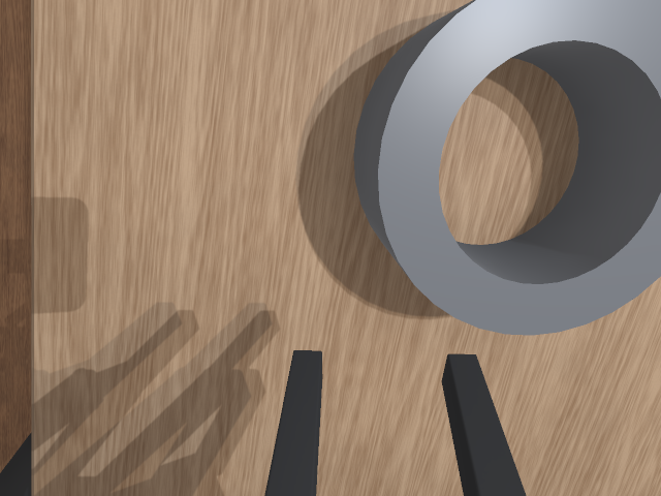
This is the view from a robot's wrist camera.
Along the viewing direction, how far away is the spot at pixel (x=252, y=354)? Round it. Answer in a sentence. The distance from the camera to the spot at pixel (x=252, y=354) comes out to 8 inches.
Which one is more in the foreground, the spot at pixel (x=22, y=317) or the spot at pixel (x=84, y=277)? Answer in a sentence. Between the spot at pixel (x=22, y=317) and the spot at pixel (x=84, y=277), the one that comes first in depth is the spot at pixel (x=84, y=277).
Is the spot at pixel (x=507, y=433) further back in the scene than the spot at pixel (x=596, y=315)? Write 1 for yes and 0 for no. 1
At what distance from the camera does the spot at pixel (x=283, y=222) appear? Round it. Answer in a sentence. Measured from the camera, the spot at pixel (x=283, y=222) is 8 inches away.
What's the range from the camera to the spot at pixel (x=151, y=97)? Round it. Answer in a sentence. The range from the camera to the spot at pixel (x=151, y=97) is 7 inches.
